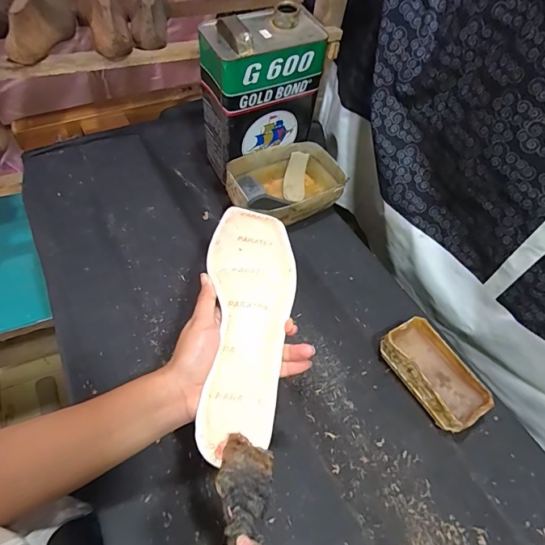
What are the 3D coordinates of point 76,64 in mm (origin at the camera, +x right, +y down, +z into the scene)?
(-296, -314, 533)

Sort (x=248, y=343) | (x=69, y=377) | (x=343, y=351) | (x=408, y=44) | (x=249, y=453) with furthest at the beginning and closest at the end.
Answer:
(x=408, y=44)
(x=343, y=351)
(x=69, y=377)
(x=248, y=343)
(x=249, y=453)

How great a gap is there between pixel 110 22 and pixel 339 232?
0.46 meters

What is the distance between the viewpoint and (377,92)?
0.68 metres

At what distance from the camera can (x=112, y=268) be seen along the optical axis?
21.49 inches

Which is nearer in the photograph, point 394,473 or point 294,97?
point 394,473

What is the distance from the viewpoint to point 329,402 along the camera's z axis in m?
0.51

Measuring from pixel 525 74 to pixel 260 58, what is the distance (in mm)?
332

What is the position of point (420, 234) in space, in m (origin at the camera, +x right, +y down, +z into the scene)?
(0.270, -0.074, 0.721)

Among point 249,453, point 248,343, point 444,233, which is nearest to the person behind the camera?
point 249,453

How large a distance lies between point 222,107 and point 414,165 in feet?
1.21

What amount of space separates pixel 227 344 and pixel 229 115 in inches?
13.87

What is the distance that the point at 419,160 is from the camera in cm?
68.5

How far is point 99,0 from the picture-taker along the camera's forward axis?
0.51m

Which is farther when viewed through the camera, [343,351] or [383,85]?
[383,85]

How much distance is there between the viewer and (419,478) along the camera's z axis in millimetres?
471

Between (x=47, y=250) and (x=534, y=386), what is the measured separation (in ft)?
2.67

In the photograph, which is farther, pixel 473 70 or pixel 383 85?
pixel 383 85

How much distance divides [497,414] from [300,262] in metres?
0.31

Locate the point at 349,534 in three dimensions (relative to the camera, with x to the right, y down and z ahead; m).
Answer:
(0.075, 0.260, 0.414)

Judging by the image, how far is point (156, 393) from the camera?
31.9 cm

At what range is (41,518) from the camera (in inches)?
15.13

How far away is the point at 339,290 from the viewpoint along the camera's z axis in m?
0.57
